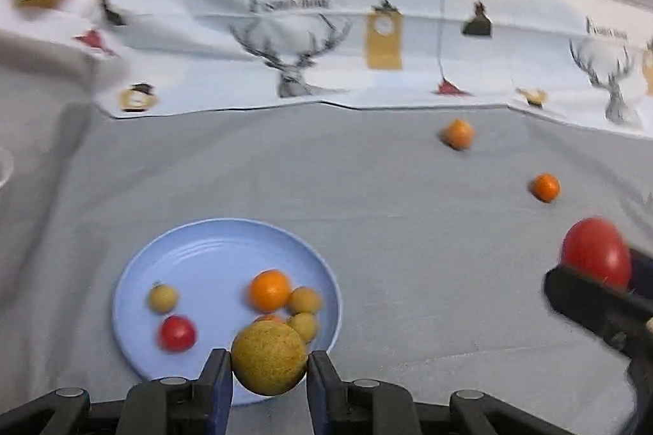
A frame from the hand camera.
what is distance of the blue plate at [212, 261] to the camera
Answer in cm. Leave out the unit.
45.9

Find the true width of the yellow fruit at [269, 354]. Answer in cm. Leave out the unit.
2.2

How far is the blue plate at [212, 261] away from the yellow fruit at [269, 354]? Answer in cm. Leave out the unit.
33.1

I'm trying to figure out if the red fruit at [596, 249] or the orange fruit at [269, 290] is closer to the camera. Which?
red fruit

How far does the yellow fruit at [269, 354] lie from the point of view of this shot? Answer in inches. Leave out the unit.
5.2

